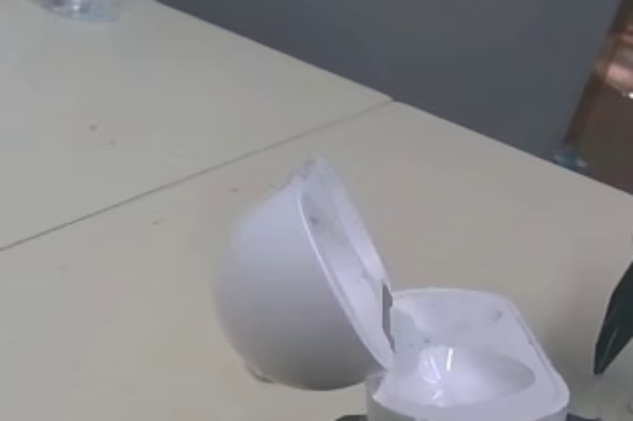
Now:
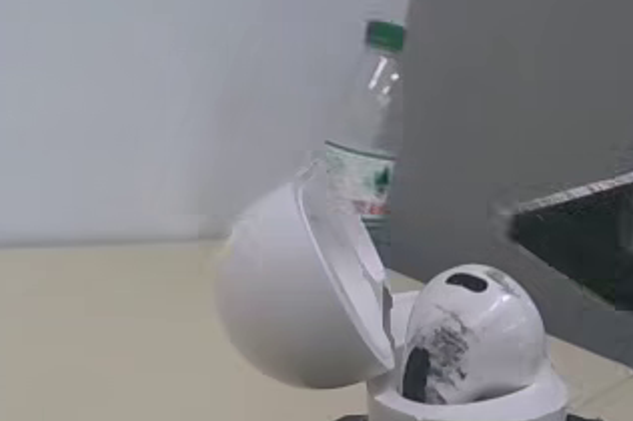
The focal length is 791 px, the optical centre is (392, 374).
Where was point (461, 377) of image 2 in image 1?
moved
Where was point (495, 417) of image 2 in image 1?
moved
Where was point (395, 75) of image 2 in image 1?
out of view
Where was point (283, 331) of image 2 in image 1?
moved
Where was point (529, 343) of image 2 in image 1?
moved
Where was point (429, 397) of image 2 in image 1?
moved
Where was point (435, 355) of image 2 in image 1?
moved
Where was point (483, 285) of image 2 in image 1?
moved
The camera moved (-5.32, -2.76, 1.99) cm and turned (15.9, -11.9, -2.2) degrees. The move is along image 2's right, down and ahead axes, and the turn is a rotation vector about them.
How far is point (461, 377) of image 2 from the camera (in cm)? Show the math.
Match in image 1: it moved, so can't triangulate
Estimated depth ~ 7.5 cm
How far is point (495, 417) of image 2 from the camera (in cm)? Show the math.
Match in image 1: it moved, so can't triangulate
Estimated depth ~ 7.3 cm
